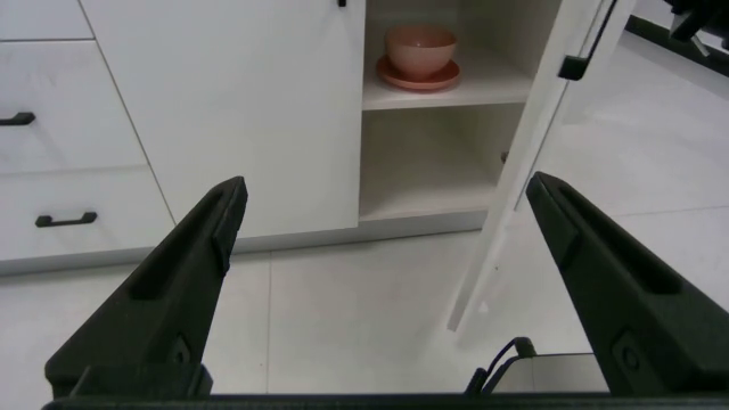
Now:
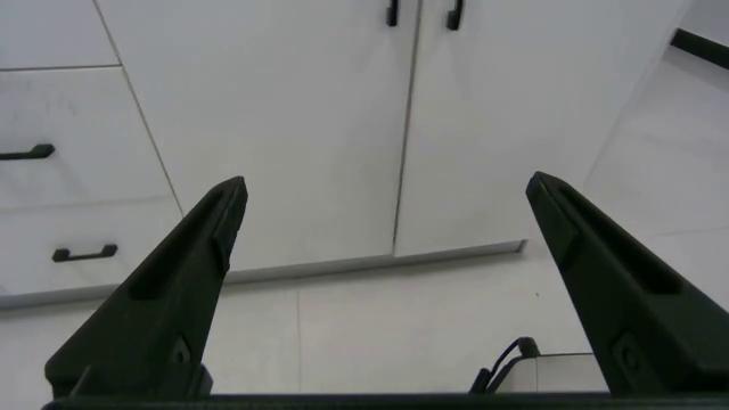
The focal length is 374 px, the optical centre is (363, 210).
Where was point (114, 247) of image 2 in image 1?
[94, 214]
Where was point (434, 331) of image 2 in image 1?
[396, 301]
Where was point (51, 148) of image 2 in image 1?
[32, 116]
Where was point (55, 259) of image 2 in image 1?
[38, 224]
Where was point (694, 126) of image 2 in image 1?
[662, 120]
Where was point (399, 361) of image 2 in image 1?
[360, 326]
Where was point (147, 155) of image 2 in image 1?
[122, 125]
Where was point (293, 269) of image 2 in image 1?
[266, 243]
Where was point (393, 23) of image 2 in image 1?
[343, 4]
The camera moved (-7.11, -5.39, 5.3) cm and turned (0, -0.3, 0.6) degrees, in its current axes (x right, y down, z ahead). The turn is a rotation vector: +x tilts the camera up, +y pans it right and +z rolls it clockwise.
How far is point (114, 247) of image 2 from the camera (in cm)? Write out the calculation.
Match in image 1: (94, 214)
Lens distortion: small
Without the rotation = (94, 214) rotated by (0, 0.3, -0.6) degrees = (97, 217)
Shift in y = 217 − 247 = -30 px
Pixels from centre = 217 − 210 = 7 px
Depth = (focal length × move down − pixels from centre × move ahead) / shift = (374 × (-5.39) − 7 × 5.3) / (-30) = (-2015.86 − 37.1) / (-30) = -2052.96 / (-30) = 68.4 cm
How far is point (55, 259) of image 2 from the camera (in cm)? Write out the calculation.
Match in image 1: (38, 224)
Lens distortion: small
Without the rotation = (38, 224) rotated by (0, 0.3, -0.6) degrees = (42, 227)
Shift in y = 227 − 259 = -32 px
Pixels from centre = 227 − 210 = 17 px
Depth = (focal length × move down − pixels from centre × move ahead) / shift = (374 × (-5.39) − 17 × 5.3) / (-32) = (-2015.86 − 90.1) / (-32) = -2105.96 / (-32) = 65.8 cm
